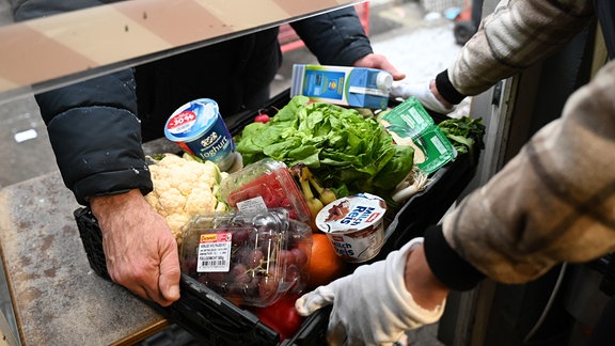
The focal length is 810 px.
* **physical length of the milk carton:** 0.18 m
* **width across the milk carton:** 0.07 m
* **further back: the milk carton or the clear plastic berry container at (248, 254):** The milk carton
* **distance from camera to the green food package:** 1.39 m
